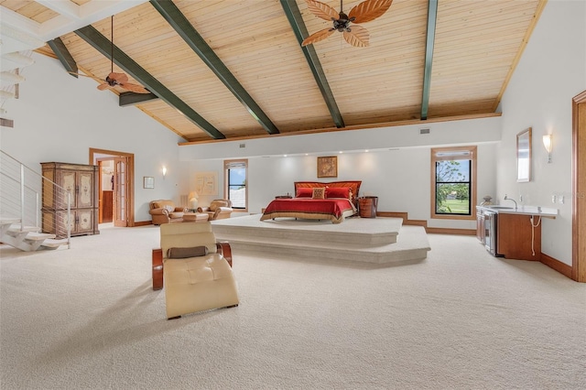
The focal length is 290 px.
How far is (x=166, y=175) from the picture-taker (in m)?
10.1

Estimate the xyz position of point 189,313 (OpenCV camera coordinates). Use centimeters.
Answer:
(-96, 110, 266)

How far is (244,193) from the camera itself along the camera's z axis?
10242mm

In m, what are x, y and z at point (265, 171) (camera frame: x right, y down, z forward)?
(-0.92, -0.79, 9.78)

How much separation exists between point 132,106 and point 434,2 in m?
8.48

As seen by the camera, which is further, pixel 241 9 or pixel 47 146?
pixel 47 146

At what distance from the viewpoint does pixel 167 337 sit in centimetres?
227

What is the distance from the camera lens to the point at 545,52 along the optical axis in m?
4.38

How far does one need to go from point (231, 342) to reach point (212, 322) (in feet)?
1.36

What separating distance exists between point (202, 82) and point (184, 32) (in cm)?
183

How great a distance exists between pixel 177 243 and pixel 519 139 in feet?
20.2

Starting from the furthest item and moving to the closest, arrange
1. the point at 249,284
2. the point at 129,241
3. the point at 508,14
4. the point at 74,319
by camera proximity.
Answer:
the point at 129,241 > the point at 508,14 > the point at 249,284 > the point at 74,319

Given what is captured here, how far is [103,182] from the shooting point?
1063cm

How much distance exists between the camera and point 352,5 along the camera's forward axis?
4.95 metres

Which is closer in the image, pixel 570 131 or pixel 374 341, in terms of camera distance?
pixel 374 341

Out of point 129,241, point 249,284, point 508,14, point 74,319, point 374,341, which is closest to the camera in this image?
point 374,341

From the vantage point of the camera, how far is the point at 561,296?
308 cm

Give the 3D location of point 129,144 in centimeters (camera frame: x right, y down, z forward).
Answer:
(-505, -157, 889)

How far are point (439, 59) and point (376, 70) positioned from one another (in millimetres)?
1201

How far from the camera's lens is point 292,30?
18.4 feet

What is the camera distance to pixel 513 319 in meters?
2.52

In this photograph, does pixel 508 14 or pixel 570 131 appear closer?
pixel 570 131

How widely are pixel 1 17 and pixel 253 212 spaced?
7.43 meters
